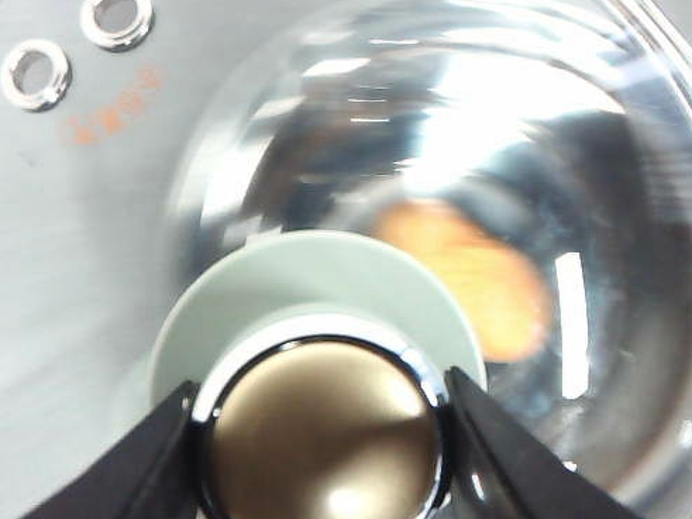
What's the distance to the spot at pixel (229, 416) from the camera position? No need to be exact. Roughly 9 centimetres
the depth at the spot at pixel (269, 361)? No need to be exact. Roughly 9 centimetres
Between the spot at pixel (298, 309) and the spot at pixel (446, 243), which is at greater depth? The spot at pixel (446, 243)
